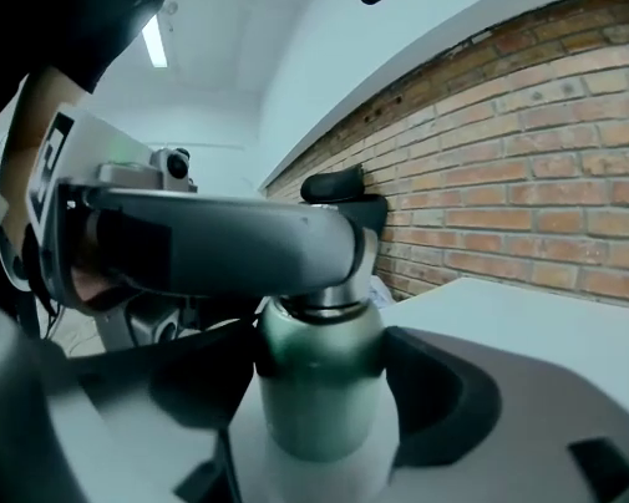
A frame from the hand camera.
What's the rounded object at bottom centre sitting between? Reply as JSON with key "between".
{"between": "the two dark gripper fingers"}
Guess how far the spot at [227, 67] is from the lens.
202.4 cm
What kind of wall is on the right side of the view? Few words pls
exposed brick wall
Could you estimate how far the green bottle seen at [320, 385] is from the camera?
7.2 cm
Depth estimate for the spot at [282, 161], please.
153.5 cm
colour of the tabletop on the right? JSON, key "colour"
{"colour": "white"}
